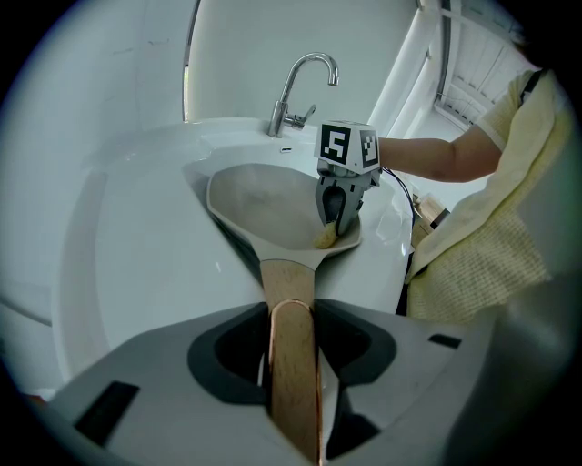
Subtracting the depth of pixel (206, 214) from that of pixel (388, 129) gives 76.1 centimetres.
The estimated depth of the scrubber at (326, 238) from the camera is 25.5 centimetres.
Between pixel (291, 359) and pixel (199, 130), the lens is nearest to pixel (291, 359).
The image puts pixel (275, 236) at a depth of 26.9 centimetres.
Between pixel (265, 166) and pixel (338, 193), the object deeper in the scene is pixel (265, 166).
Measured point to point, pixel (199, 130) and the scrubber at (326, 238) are 38.5 centimetres apart.
